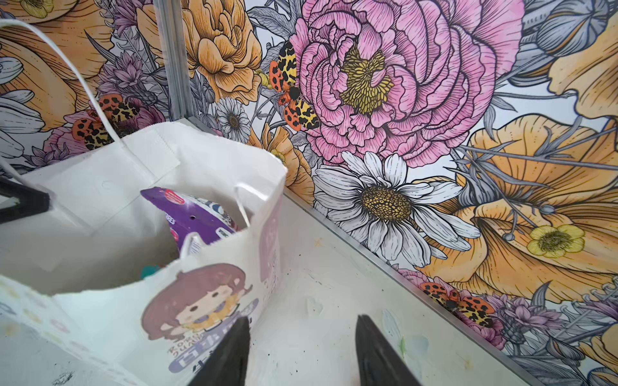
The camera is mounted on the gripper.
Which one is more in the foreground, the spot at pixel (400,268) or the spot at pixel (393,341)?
spot at pixel (393,341)
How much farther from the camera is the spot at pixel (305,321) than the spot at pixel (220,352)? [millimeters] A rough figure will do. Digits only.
327
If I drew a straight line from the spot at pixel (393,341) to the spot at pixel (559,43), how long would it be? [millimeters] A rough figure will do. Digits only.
467
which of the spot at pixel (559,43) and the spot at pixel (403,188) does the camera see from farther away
spot at pixel (403,188)
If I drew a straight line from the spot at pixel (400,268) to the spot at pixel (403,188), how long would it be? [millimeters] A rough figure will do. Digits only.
213
